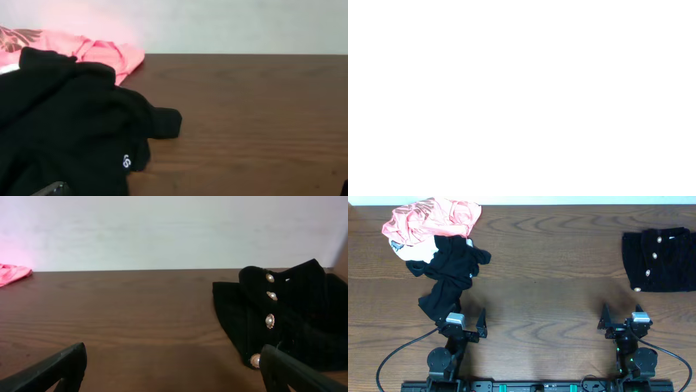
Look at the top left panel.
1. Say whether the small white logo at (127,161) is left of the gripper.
yep
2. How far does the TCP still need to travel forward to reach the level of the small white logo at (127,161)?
16.9 cm
